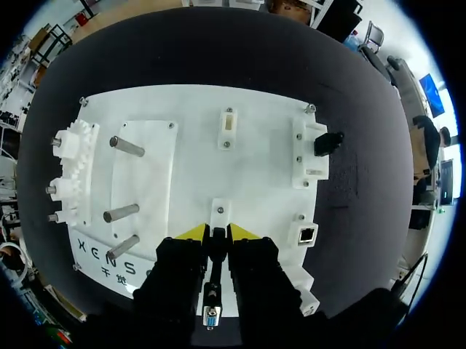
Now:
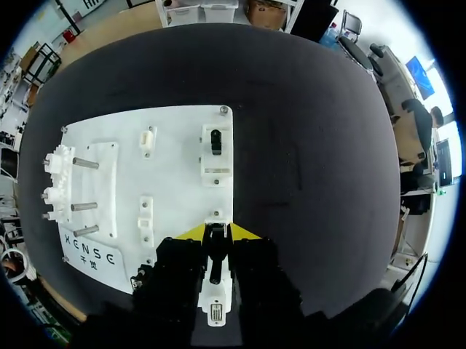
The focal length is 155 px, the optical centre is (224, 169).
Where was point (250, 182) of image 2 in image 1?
[326, 185]
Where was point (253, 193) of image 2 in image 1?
[326, 195]
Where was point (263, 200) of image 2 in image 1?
[333, 203]
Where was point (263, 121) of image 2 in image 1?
[335, 126]
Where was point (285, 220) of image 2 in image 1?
[344, 222]
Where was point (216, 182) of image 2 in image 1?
[305, 184]
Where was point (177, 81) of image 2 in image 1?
[250, 64]
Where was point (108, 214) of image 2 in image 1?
[159, 220]
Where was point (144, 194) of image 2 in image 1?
[221, 196]
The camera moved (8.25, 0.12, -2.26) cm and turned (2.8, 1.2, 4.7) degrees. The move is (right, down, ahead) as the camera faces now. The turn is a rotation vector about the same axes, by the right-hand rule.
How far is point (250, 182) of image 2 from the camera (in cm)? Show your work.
Match in image 1: (326, 185)
Lens distortion: too large to triangulate
Estimated depth ~ 16.8 cm
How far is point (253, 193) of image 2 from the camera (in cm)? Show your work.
Match in image 1: (326, 195)
Lens distortion: too large to triangulate
Estimated depth ~ 16.7 cm
